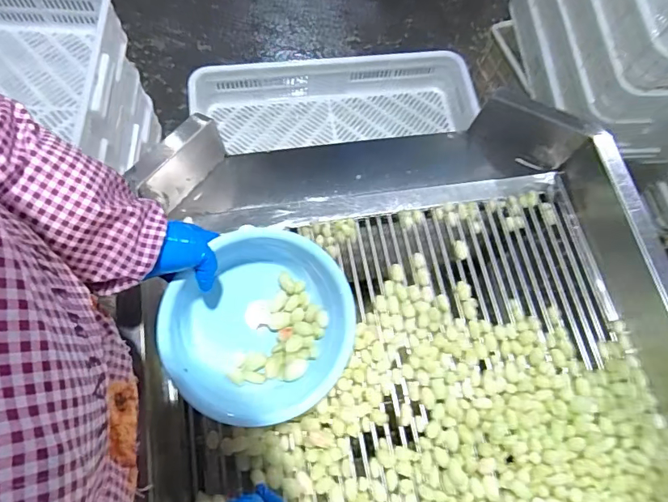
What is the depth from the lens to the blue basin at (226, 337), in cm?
55.3
